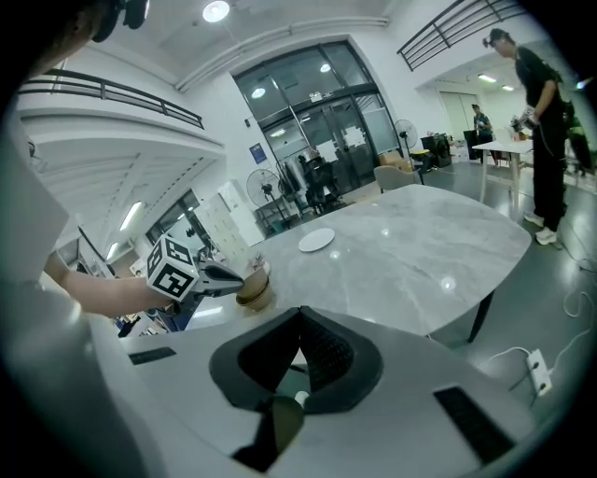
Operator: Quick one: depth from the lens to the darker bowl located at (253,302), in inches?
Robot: 13.4
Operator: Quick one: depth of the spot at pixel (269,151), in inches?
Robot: 120.1
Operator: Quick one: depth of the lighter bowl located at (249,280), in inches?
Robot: 13.2
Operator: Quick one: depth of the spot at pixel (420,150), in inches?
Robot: 108.3
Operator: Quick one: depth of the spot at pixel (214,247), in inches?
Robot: 161.9
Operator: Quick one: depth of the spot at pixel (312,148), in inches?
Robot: 127.9
